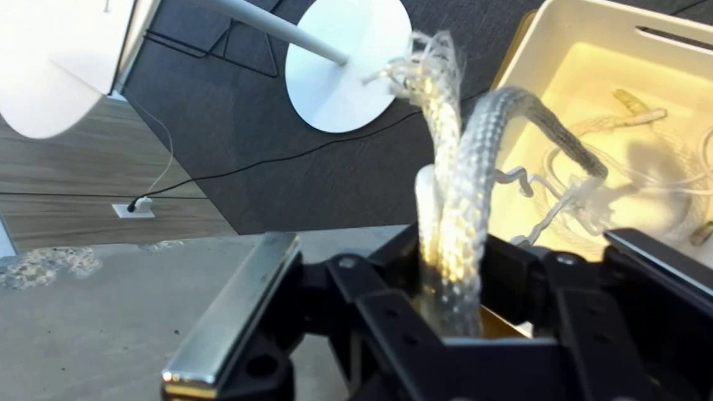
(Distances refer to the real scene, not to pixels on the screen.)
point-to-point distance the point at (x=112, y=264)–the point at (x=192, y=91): 1.9 m
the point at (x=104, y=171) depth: 2.0 m
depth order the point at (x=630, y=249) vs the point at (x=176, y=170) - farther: the point at (x=176, y=170)
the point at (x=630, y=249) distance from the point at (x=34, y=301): 0.6 m
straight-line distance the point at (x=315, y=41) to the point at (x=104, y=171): 1.1 m
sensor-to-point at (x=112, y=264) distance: 0.7 m
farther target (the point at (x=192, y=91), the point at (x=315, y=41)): the point at (x=192, y=91)
